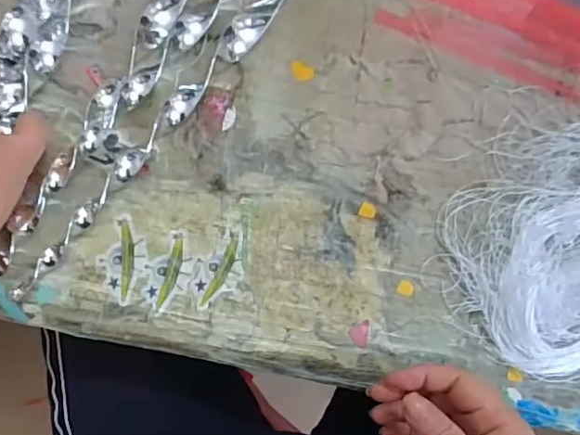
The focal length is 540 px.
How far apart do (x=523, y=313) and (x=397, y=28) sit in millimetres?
229

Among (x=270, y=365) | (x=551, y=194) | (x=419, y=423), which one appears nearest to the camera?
(x=419, y=423)

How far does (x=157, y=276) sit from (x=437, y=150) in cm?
22.8

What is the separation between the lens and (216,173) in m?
0.392

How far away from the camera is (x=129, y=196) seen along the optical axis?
14.97 inches

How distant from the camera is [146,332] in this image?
360 millimetres

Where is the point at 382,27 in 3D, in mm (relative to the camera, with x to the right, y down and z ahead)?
(66, -137, 437)

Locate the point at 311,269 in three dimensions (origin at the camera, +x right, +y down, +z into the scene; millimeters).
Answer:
(14, 39, 391)

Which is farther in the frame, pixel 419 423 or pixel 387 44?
pixel 387 44

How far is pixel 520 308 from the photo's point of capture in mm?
391

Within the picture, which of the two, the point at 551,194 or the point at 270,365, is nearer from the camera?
the point at 270,365

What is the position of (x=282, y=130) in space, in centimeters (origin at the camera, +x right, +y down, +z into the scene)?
(-0.8, -6.0, 40.7)

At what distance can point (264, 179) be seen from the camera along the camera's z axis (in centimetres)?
39.9

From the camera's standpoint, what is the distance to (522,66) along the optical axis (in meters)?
0.455

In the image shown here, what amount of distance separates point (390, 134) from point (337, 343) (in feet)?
0.525

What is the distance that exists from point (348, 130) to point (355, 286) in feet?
0.377

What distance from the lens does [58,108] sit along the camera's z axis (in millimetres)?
387

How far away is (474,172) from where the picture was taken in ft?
1.401

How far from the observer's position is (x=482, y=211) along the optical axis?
41.7 cm

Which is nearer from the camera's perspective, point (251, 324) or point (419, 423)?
point (419, 423)

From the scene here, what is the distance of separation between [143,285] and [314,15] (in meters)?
0.233

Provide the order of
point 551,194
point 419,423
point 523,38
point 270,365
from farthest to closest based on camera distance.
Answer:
point 523,38 → point 551,194 → point 270,365 → point 419,423

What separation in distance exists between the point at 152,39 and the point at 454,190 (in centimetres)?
24.1
